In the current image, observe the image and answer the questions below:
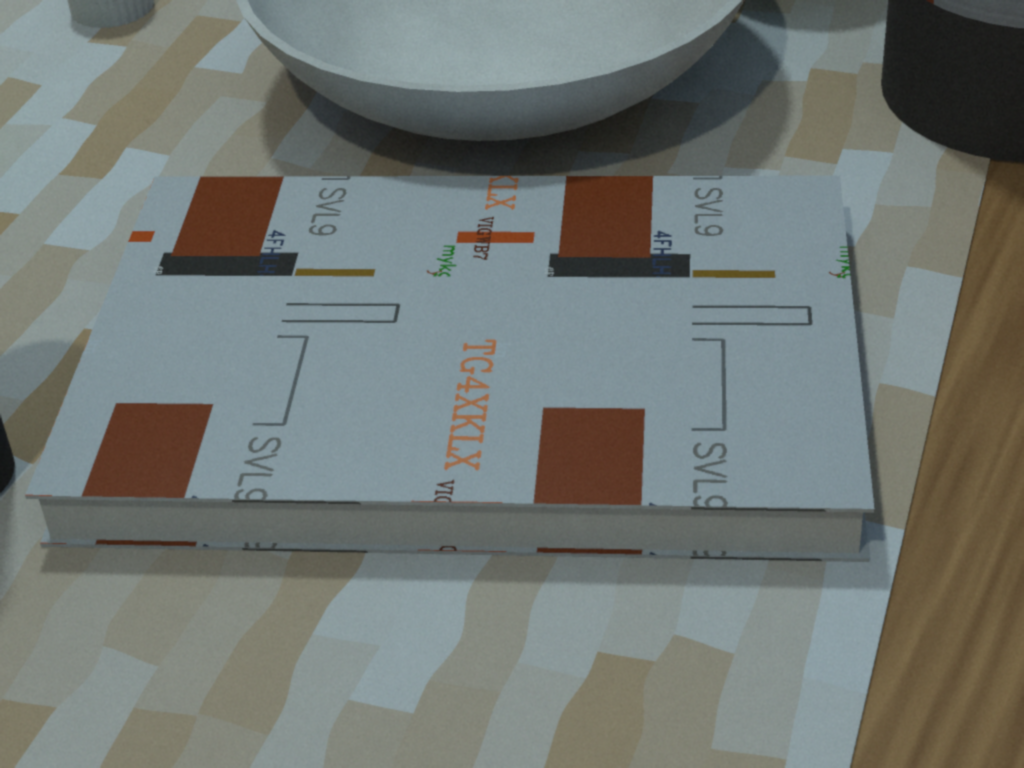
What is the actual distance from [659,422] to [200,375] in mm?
105

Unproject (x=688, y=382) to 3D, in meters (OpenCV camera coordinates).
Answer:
(0.039, 0.000, 0.402)

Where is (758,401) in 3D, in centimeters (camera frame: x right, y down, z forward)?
(5.4, 0.4, 39.6)

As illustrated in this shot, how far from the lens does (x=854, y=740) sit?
34.4 cm

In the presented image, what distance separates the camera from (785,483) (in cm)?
37.6

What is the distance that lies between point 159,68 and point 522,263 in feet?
0.56

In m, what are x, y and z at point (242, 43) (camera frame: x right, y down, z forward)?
(-0.083, -0.105, 0.560)

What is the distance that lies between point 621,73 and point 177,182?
0.389 feet

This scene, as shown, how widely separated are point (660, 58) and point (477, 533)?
148mm

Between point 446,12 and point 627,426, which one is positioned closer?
point 627,426

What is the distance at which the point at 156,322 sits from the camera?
0.43 m

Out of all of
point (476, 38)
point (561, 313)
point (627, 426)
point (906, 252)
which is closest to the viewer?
point (627, 426)

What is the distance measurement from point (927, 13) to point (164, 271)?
0.21m

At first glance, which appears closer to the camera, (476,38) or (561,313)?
(561,313)

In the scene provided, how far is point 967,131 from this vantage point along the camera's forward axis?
48.8 cm

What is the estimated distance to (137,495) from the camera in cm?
38.4

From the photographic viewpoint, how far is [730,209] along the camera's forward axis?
0.45m

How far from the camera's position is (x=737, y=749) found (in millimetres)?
344

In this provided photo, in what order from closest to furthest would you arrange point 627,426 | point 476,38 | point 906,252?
1. point 627,426
2. point 906,252
3. point 476,38

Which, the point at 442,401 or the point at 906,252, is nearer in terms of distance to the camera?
the point at 442,401

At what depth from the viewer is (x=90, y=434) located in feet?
1.31

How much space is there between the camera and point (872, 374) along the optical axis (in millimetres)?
425

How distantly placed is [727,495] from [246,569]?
0.10 meters
